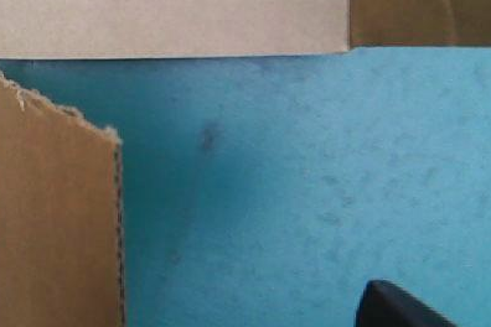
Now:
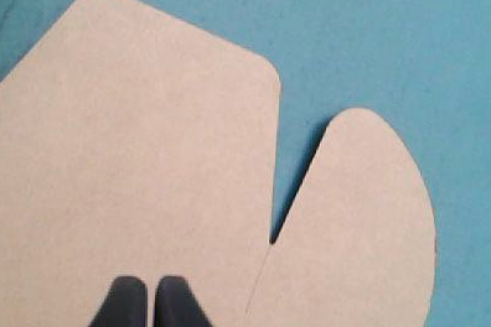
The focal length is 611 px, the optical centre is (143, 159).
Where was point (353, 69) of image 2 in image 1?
out of view
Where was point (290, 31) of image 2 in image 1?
out of view
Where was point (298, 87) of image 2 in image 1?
out of view
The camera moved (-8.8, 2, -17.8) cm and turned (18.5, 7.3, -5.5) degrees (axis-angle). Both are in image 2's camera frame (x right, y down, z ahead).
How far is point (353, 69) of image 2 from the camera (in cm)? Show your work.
Match in image 1: out of view, so can't triangulate
Depth ≈ 37.2 cm
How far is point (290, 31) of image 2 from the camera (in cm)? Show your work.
Match in image 1: out of view, so can't triangulate
Depth ≈ 36.8 cm
